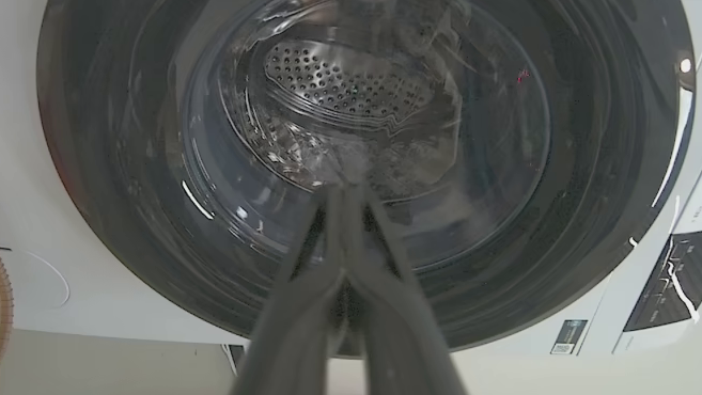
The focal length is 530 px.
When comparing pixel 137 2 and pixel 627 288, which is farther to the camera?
pixel 627 288

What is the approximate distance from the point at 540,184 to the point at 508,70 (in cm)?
10.2

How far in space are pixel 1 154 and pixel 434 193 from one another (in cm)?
39.3

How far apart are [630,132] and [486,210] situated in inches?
5.57

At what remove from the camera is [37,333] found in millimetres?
737

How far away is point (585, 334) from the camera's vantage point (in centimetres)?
58.1

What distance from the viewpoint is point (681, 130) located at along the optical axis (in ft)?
1.135

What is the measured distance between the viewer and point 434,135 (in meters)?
0.444

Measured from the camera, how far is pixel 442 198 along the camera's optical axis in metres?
0.480

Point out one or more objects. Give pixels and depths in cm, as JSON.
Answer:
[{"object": "round door", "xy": [362, 74], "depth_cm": 41.0}]

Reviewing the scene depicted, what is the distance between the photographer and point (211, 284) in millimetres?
499

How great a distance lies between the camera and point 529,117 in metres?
0.395

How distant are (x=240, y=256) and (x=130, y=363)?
632mm

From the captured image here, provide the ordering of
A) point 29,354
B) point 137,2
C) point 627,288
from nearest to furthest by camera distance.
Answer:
1. point 137,2
2. point 627,288
3. point 29,354

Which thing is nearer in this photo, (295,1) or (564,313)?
(295,1)

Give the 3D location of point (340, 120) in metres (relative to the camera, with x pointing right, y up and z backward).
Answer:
(-0.010, 0.067, -0.443)

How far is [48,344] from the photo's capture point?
2.498ft

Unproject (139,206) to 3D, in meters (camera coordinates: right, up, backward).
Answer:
(-0.182, -0.007, -0.448)
